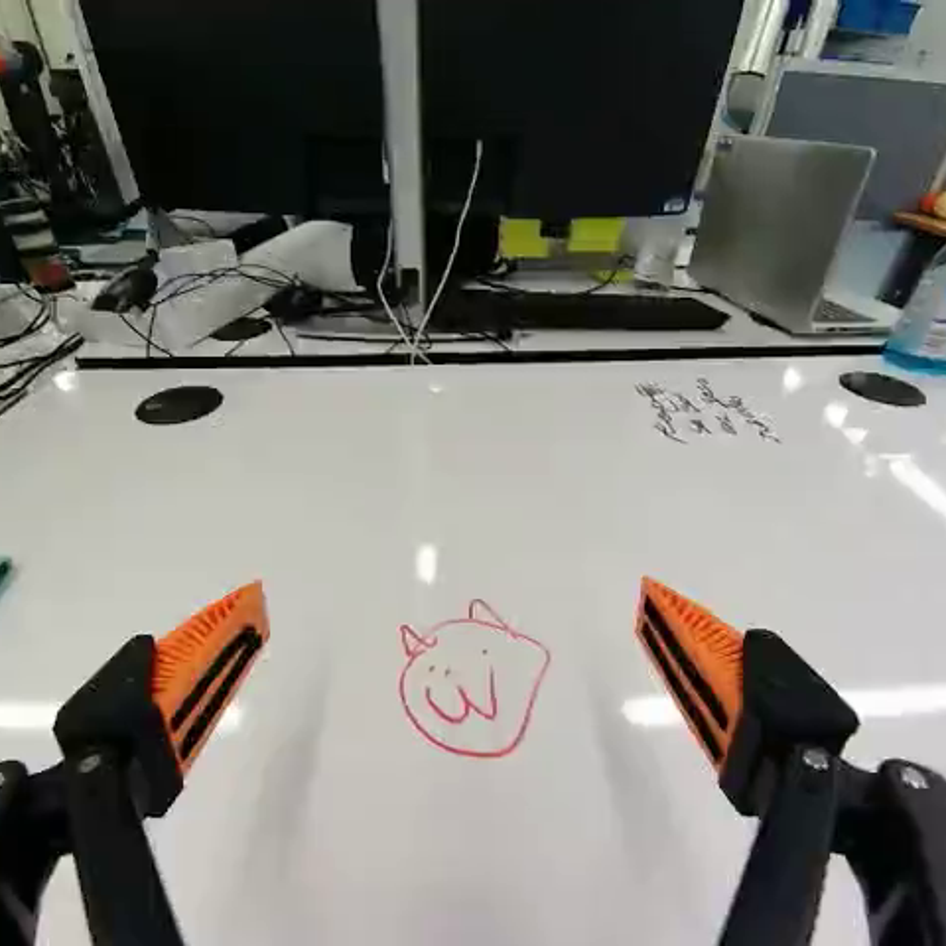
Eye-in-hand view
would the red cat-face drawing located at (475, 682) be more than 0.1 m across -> nope
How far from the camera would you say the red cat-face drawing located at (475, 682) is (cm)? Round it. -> 27 cm
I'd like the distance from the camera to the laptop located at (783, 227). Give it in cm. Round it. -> 66 cm
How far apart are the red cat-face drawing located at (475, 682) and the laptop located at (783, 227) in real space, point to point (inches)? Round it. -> 31 in
